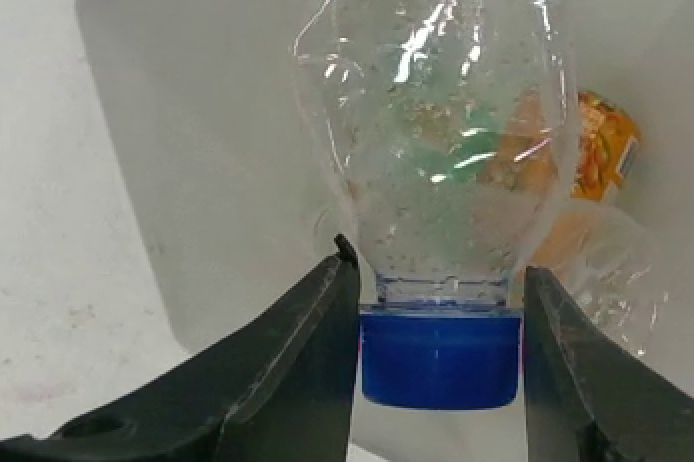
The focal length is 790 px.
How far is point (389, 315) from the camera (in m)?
0.129
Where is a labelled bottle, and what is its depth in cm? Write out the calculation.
Location: (437, 91)
Edges: (294, 49), (570, 57)
Span in pixels = √((570 − 294)² + (57 − 49)²) = 276 px
True span ≈ 4.7 cm
Depth = focal length × true span ÷ span in pixels = 790 × 4.7 ÷ 276 = 13.5 cm
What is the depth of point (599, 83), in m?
0.379
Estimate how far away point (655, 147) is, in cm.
35.3
